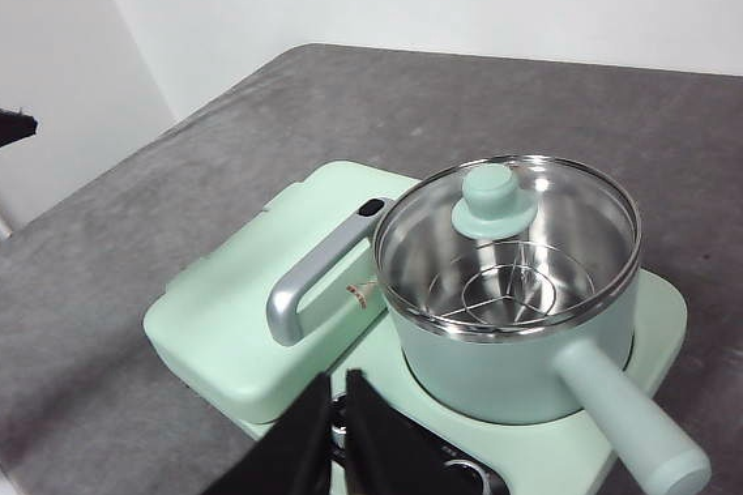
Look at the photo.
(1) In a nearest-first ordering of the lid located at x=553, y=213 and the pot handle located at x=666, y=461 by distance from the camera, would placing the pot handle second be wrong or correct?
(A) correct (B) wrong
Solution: (B)
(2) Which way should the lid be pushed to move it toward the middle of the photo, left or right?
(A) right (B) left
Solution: (B)
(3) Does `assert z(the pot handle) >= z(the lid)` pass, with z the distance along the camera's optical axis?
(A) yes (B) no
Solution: (B)
